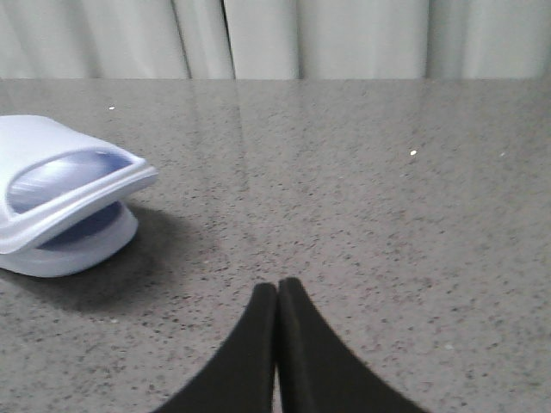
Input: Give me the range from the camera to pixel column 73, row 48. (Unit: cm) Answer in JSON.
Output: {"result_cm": 67.8}
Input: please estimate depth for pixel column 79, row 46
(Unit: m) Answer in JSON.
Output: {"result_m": 0.675}
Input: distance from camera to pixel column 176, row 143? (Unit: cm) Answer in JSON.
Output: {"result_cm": 44.9}
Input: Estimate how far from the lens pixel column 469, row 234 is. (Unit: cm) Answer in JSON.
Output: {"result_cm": 28.3}
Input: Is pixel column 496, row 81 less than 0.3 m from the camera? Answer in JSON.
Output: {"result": false}
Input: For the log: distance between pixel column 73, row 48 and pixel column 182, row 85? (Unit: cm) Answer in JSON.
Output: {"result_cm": 21.1}
